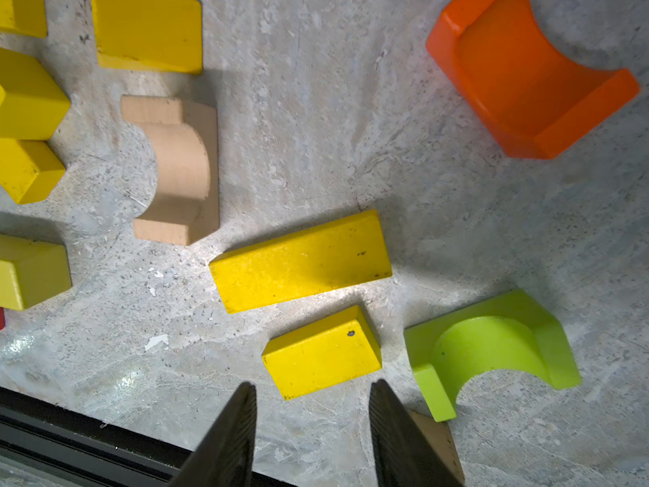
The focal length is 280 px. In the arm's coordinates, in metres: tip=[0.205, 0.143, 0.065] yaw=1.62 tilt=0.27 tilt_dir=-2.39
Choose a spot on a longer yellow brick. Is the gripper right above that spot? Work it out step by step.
Longer yellow brick: pixel (300, 261)
Where the gripper would land: (326, 302)
Gap right in the picture ≈ -0.012 m
Gap up in the picture ≈ 0.029 m
Picture right, in the arm's axes = (cos(yaw), sin(yaw)) = (cos(1.62), sin(1.62)) = (-0.049, 0.999)
Picture up, in the arm's axes = (-sin(yaw), cos(yaw)) = (-0.999, -0.049)
Move = gap right * picture right + gap up * picture up = -0.012 * (-0.049, 0.999) + 0.029 * (-0.999, -0.049) = (-0.028, -0.013) m
Goal = tip + move = (0.205, 0.143) + (-0.028, -0.013) = (0.177, 0.130) m
Length of the move = sqrt((-0.028)^2 + (-0.013)^2) = 0.031 m
Lined up (within 0.02 m)? 0.031 >= 0.02, so no
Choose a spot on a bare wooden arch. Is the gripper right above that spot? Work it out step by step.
Bare wooden arch: pixel (178, 169)
Where the gripper would land: (326, 302)
Gap right in the picture ≈ -0.073 m
Gap up in the picture ≈ 0.069 m
Picture right, in the arm's axes = (cos(yaw), sin(yaw)) = (cos(1.62), sin(1.62)) = (-0.049, 0.999)
Picture up, in the arm's axes = (-sin(yaw), cos(yaw)) = (-0.999, -0.049)
Move = gap right * picture right + gap up * picture up = -0.073 * (-0.049, 0.999) + 0.069 * (-0.999, -0.049) = (-0.065, -0.076) m
Goal = tip + move = (0.205, 0.143) + (-0.065, -0.076) = (0.140, 0.067) m
Length of the move = sqrt((-0.065)^2 + (-0.076)^2) = 0.100 m
Lined up (within 0.02 m)? 0.100 >= 0.02, so no
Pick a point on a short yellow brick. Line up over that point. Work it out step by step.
Short yellow brick: pixel (321, 352)
Where the gripper would land: (326, 302)
Gap right in the picture ≈ 0.000 m
Gap up in the picture ≈ -0.021 m
Picture right, in the arm's axes = (cos(yaw), sin(yaw)) = (cos(1.62), sin(1.62)) = (-0.049, 0.999)
Picture up, in the arm's axes = (-sin(yaw), cos(yaw)) = (-0.999, -0.049)
Move = gap right * picture right + gap up * picture up = 0.000 * (-0.049, 0.999) + (-0.021) * (-0.999, -0.049) = (0.021, 0.001) m
Goal = tip + move = (0.205, 0.143) + (0.021, 0.001) = (0.226, 0.144) m
Length of the move = sqrt(0.021^2 + 0.001^2) = 0.021 m
Lined up already (within 0.02 m)? 0.021 >= 0.02, so no
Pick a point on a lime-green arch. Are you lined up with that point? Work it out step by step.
Lime-green arch: pixel (490, 348)
Where the gripper would land: (326, 302)
Gap right in the picture ≈ 0.083 m
Gap up in the picture ≈ -0.009 m
Picture right, in the arm's axes = (cos(yaw), sin(yaw)) = (cos(1.62), sin(1.62)) = (-0.049, 0.999)
Picture up, in the arm's axes = (-sin(yaw), cos(yaw)) = (-0.999, -0.049)
Move = gap right * picture right + gap up * picture up = 0.083 * (-0.049, 0.999) + (-0.009) * (-0.999, -0.049) = (0.005, 0.083) m
Goal = tip + move = (0.205, 0.143) + (0.005, 0.083) = (0.210, 0.226) m
Length of the move = sqrt(0.005^2 + 0.083^2) = 0.083 m
Lined up (within 0.02 m)? 0.083 >= 0.02, so no
